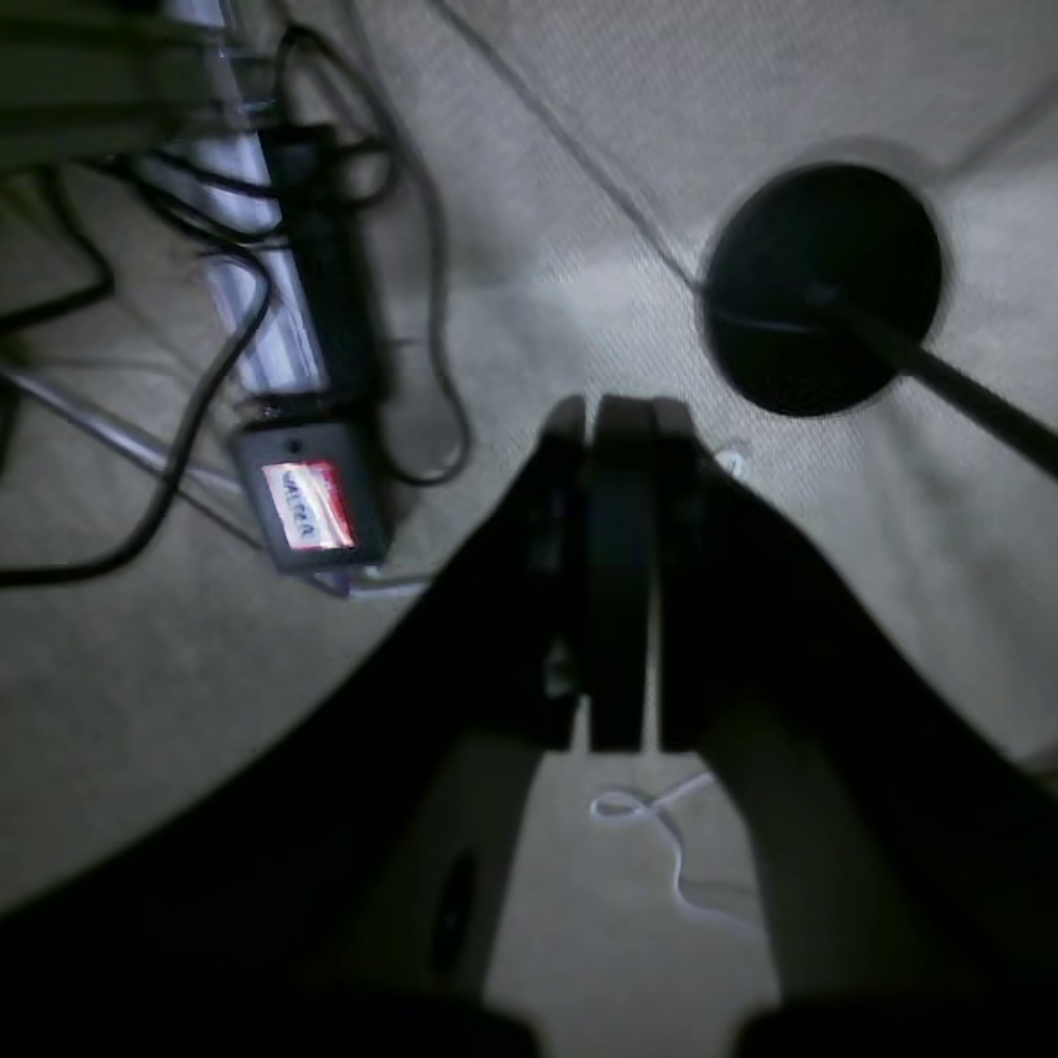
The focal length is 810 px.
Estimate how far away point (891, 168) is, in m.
0.662
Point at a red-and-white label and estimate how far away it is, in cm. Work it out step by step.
Location: (309, 497)
Endpoints: (297, 463), (322, 550)
Span in pixels = sqrt((322 - 297)**2 + (550 - 463)**2) = 91 px
Physical span ~ 7.5 cm
Distance = focal length * physical span / span in pixels = 810 * 7.5 / 91 = 66.8 cm
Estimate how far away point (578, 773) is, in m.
0.958
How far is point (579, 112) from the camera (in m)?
0.610
